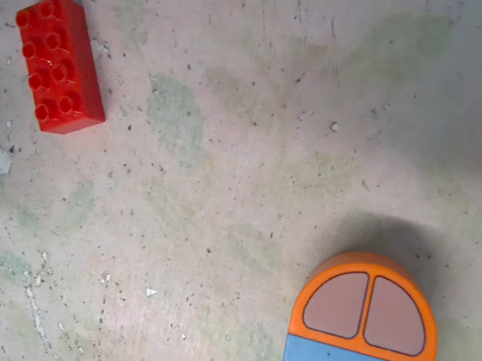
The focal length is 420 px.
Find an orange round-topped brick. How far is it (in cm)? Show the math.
Location: (363, 309)
Endpoints: (305, 286), (434, 322)
Size in pixels = sqrt((434 - 305)^2 + (322 - 286)^2) = 134 px
Physical size ≈ 5.5 cm
Distance = focal length * physical size / size in pixels = 420 * 5.5 / 134 = 17.2 cm
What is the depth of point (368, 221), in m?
0.213
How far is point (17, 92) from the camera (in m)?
0.270
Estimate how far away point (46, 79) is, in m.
0.236
